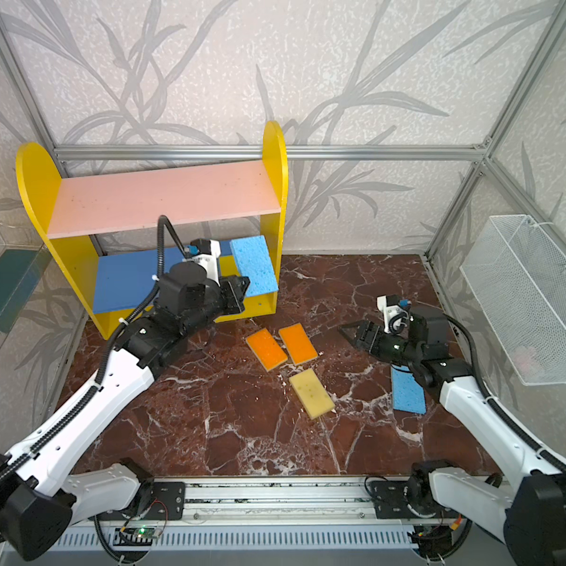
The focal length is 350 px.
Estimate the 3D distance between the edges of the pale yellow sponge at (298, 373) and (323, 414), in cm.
11.6
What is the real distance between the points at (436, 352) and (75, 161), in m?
1.03
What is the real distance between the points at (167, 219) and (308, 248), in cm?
78.7
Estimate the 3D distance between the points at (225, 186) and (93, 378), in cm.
52.7
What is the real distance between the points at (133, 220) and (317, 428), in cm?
65.2
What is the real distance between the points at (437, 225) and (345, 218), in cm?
32.1
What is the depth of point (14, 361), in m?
0.85
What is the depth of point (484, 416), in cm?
50.8
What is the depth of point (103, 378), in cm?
46.1
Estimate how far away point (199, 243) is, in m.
0.62
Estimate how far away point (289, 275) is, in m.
1.18
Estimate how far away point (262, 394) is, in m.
0.91
